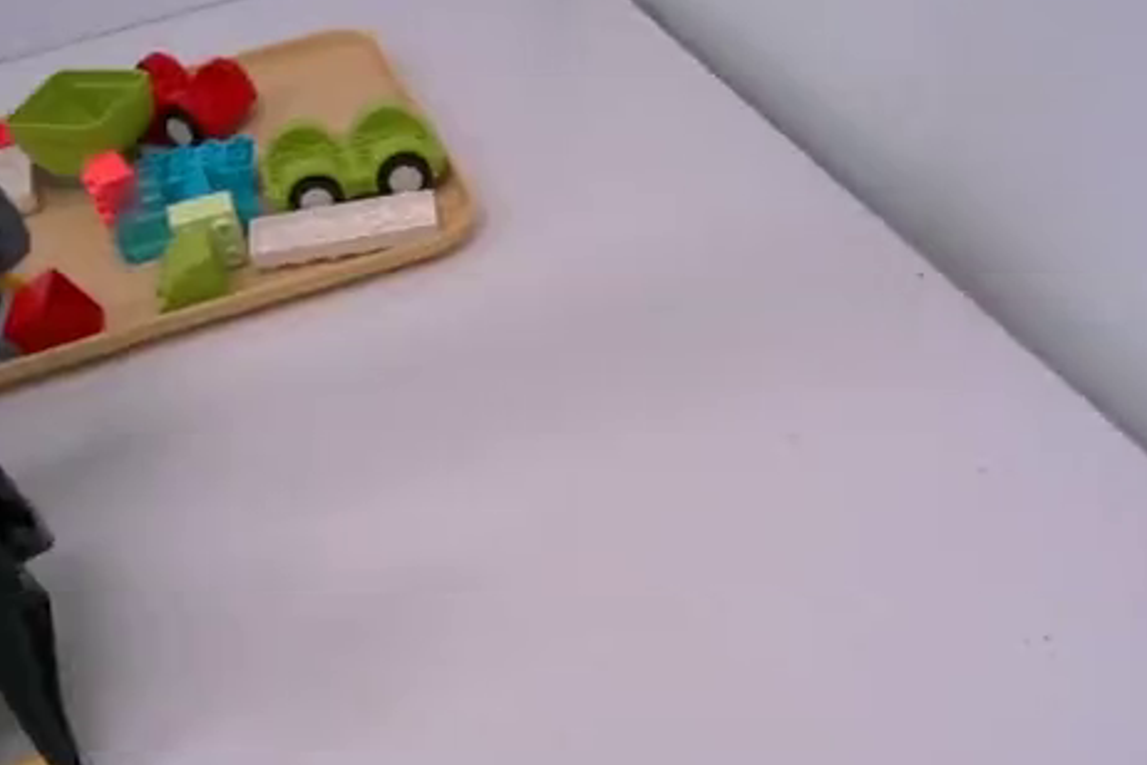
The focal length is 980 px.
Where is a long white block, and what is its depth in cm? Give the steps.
Location: (343, 229)
Edges: (248, 246), (434, 215)
Size in pixels = sqrt((434 - 248)^2 + (246 - 215)^2) = 189 px
Real size: about 9.5 cm
Distance from the camera = focal length * real size / size in pixels = 980 * 9.5 / 189 = 49.3 cm
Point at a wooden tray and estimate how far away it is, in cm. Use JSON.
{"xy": [455, 212], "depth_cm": 50.8}
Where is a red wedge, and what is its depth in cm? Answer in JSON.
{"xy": [53, 316], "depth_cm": 45.3}
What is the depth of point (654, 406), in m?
0.411
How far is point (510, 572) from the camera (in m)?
0.363
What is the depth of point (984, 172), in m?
0.435
